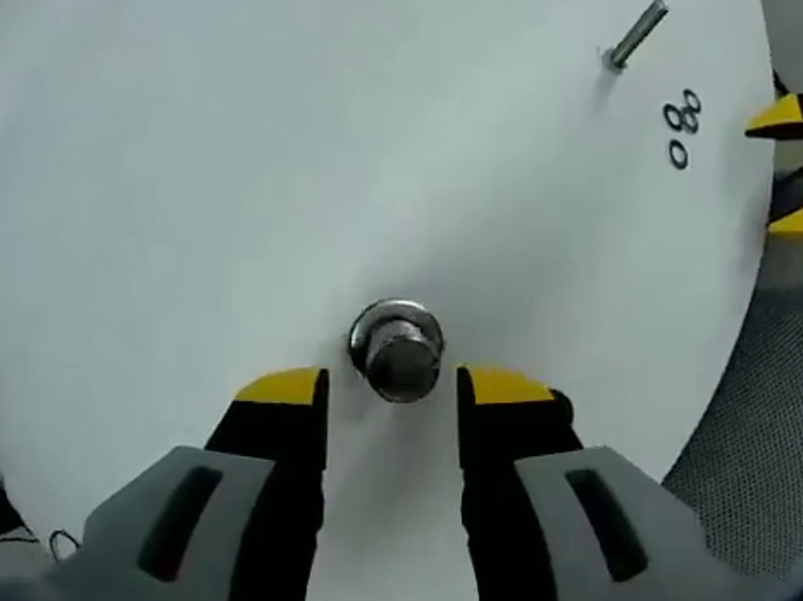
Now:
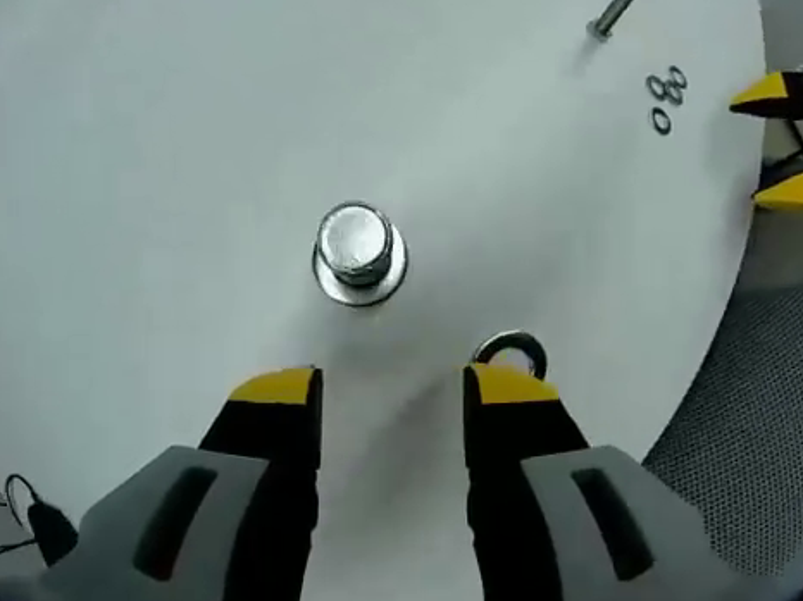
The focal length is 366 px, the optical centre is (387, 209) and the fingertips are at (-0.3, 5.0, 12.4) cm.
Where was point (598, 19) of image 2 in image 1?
[613, 50]
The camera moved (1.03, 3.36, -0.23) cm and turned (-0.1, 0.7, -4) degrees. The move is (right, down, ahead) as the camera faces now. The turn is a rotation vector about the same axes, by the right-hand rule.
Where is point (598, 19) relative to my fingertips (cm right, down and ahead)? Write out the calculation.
In image 1: (613, 50)
Lens distortion: too large to triangulate
Depth by eye ≈ 18.3 cm
Right of the camera ≈ 13.6 cm
Down from the camera ≈ -12.2 cm
Offset = (right, down, depth) − fingertips = (13.6, -12.2, 18.3) − (-0.3, 5.0, 12.4) = (13.9, -17.2, 5.9) cm
Would the fingertips close on that exact spot? no
